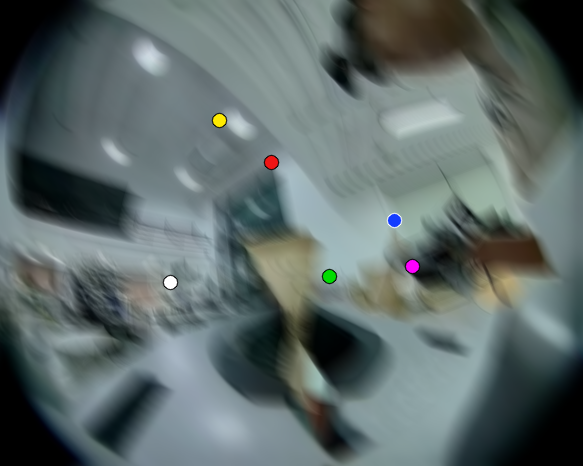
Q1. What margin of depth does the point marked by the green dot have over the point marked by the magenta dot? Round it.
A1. Looks like 2.9 m.

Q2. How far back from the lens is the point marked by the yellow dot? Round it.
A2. It's about 3.5 m away.

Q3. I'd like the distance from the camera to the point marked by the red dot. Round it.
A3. It's roughly 4.5 m from the lens.

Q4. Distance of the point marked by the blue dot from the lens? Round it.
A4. Its depth is about 2.5 m.

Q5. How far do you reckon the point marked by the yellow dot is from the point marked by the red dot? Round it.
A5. The distance is about 2.4 m.

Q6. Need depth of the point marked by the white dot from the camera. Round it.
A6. It's 7.4 m away.

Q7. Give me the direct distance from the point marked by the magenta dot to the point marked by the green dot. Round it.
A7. Straight line: 3.1 m.

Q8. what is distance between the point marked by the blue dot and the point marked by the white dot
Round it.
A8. About 12.3 m, straight-line.

